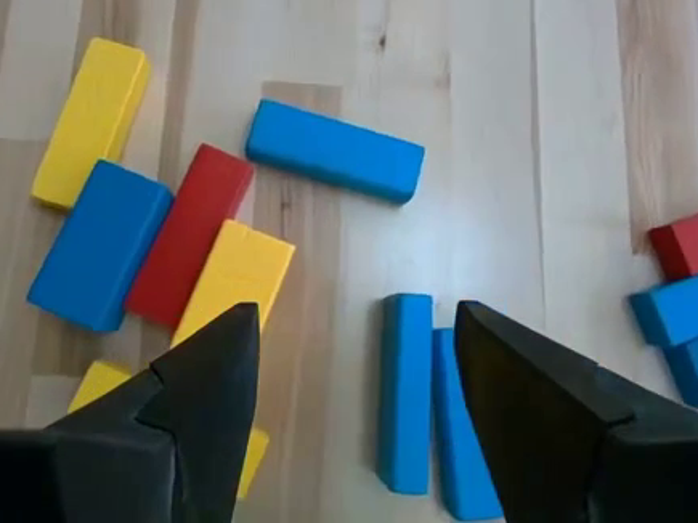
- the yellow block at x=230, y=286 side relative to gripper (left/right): left
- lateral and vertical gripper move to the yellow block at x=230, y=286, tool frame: left 3.9 centimeters / down 3.1 centimeters
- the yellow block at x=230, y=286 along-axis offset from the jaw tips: 8.0 centimeters
